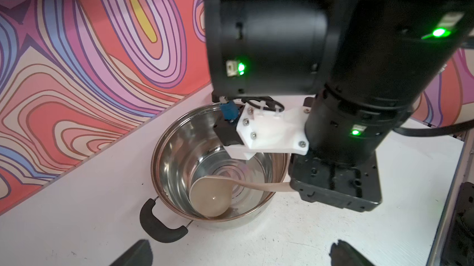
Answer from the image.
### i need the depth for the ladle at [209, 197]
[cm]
35.5

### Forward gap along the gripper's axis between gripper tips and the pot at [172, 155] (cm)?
28.2

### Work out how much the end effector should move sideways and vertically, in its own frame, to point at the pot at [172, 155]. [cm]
14.6 to the left; 10.7 down

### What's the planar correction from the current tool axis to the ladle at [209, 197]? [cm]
6.2 to the left; 15.4 down

